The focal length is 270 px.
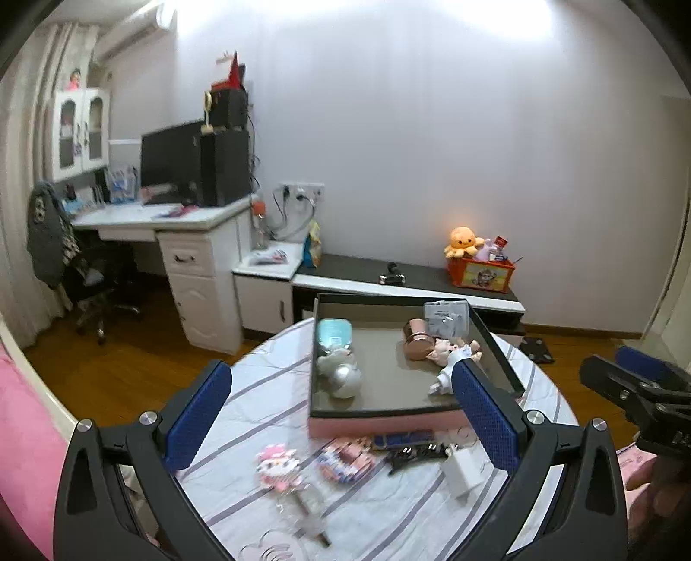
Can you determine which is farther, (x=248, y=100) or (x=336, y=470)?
(x=248, y=100)

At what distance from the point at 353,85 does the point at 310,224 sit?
78.7 centimetres

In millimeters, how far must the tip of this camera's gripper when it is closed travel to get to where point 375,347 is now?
311

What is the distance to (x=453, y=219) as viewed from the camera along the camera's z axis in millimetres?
1341

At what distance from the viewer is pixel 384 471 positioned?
0.798 ft

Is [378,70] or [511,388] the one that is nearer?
[511,388]

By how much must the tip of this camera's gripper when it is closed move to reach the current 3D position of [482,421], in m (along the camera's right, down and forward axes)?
(0.052, 0.015, -0.054)

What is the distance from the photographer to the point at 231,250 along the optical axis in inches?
47.03

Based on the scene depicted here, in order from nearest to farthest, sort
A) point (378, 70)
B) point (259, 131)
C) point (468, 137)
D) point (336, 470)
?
point (336, 470)
point (378, 70)
point (468, 137)
point (259, 131)

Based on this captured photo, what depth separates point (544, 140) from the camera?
1.012 metres

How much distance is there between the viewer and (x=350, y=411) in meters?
0.257

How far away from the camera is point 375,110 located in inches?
44.59

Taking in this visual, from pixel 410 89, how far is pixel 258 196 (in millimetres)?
1016

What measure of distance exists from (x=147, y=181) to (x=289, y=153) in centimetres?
95.0

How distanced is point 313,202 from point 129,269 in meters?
1.293

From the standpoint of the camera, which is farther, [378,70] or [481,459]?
[378,70]

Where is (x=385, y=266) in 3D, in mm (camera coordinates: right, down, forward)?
(250, -96, 1429)

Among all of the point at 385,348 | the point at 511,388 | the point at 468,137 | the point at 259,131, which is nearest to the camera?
the point at 511,388

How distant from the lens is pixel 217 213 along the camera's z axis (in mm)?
1034

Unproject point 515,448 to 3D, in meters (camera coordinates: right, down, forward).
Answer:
(0.051, 0.048, 0.054)

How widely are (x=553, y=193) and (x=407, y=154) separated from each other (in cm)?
94.4

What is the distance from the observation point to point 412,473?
239 millimetres

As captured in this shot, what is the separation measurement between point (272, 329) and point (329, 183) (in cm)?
83.8

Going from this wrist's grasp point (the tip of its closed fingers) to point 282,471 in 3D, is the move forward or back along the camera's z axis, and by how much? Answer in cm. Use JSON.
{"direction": "forward", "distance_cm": 8.5}

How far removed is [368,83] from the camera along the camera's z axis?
1.065 meters

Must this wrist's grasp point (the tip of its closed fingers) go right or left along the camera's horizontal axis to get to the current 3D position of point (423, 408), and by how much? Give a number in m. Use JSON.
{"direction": "right", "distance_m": 0.093}

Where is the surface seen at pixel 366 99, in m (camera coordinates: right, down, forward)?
(0.137, -0.938, 1.107)
